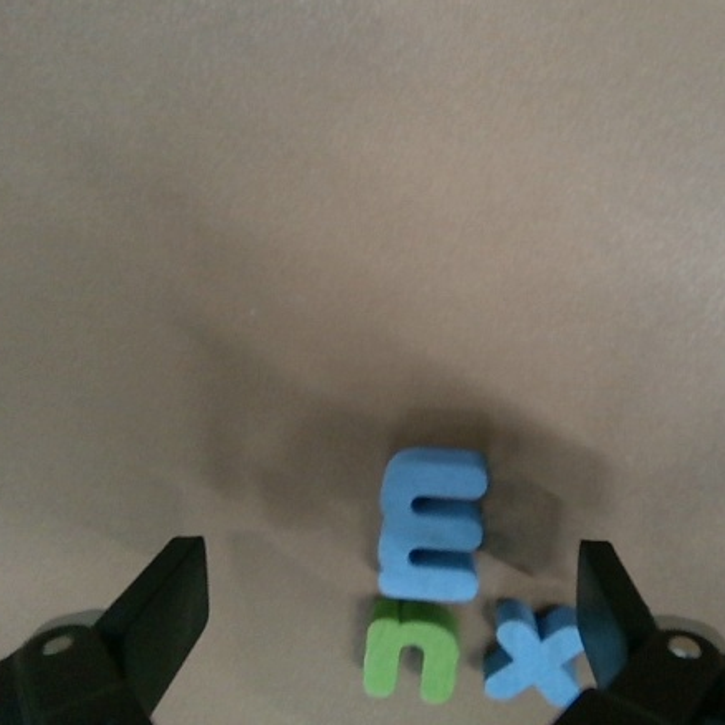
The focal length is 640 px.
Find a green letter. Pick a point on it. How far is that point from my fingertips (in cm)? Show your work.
Where the fingertips would meet: pixel (392, 577), depth ≈ 16.4 cm
Green letter: pixel (417, 624), depth ≈ 15.4 cm
Ahead = object depth − fingertip depth = 15.4 − 16.4 = -1.0 cm
Right of the fingertips ≈ 0.7 cm
Down from the fingertips ≈ 0.8 cm
Straight-line distance = √(ahead² + right² + down²) = √((-1.0)² + 0.7² + 0.8²) = 1.5 cm
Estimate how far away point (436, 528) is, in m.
0.145
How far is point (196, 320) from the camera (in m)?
0.144
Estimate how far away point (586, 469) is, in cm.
15.1
